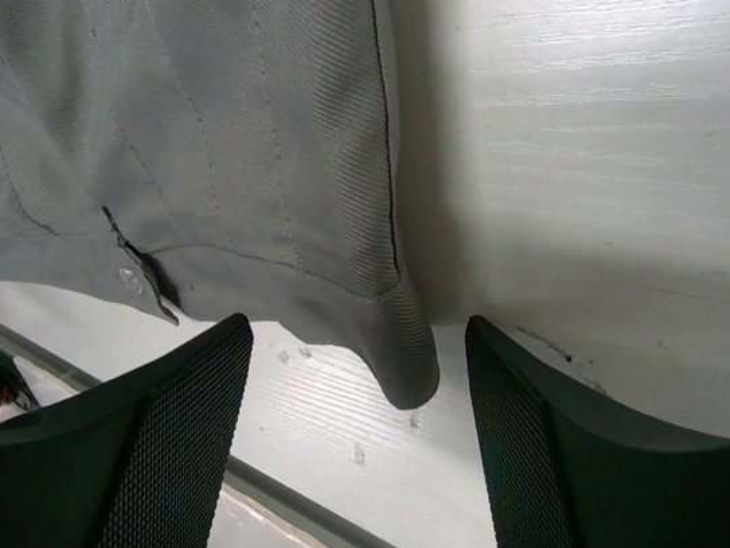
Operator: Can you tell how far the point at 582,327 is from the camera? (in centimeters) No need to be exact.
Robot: 13
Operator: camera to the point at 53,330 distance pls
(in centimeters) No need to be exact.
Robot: 41
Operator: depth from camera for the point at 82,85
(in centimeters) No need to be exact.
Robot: 18
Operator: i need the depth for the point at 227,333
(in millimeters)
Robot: 130
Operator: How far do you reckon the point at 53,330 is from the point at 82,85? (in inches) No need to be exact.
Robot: 11
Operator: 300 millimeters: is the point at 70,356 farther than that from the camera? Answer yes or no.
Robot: yes
